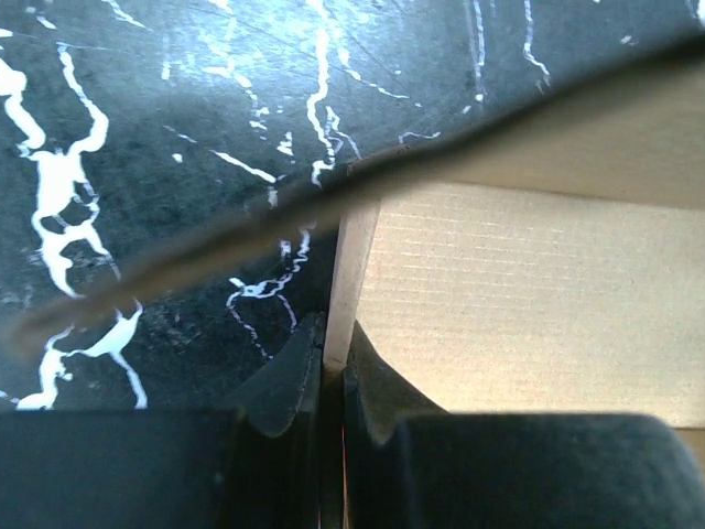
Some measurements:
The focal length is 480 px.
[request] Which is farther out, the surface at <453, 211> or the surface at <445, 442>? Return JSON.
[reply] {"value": "surface at <453, 211>"}
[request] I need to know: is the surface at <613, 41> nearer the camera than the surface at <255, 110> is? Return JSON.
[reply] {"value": false}
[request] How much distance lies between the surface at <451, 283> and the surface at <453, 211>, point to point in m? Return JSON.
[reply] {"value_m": 0.024}
